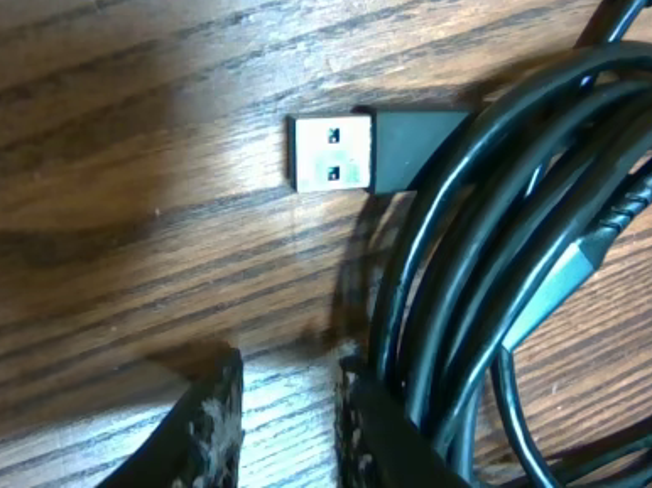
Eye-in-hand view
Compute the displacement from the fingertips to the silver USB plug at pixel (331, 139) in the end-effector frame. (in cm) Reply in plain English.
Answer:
You'd move 0.7 centimeters right, 3.9 centimeters up and 1.3 centimeters forward.
